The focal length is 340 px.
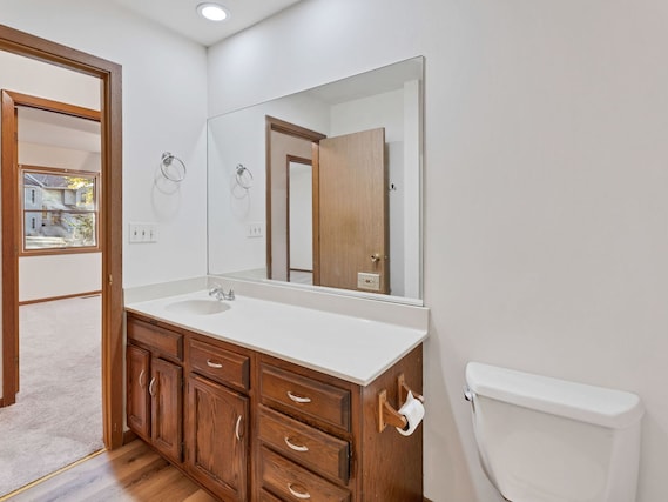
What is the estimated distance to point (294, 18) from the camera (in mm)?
1909

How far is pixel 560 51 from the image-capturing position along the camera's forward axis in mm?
1244

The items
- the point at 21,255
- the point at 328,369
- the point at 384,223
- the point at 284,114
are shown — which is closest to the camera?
the point at 328,369

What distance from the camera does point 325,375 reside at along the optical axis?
1.16m

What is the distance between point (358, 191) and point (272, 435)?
1.18 m

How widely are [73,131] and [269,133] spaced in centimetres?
409

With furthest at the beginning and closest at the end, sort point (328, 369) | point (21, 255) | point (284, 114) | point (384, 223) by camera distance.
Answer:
1. point (21, 255)
2. point (284, 114)
3. point (384, 223)
4. point (328, 369)

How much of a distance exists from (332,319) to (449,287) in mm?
574

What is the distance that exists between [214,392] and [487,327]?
119 centimetres

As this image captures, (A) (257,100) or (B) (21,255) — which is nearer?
(A) (257,100)

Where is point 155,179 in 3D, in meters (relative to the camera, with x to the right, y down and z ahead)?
(-1.11, -0.45, 2.08)

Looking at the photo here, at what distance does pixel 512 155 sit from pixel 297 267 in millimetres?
1220

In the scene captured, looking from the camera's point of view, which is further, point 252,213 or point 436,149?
point 252,213

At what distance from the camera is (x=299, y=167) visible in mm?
2009

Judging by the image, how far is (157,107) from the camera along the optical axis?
2078mm

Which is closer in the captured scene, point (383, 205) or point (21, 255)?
point (383, 205)

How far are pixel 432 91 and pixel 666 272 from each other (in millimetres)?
1042

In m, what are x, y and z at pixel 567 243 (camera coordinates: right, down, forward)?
(0.83, -0.03, 1.25)

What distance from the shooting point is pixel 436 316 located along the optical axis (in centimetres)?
151

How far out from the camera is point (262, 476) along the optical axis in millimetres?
1324

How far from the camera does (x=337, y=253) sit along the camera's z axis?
186 cm

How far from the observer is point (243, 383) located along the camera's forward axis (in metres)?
1.38

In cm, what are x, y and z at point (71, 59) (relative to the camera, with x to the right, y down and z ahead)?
(-136, -98, 170)
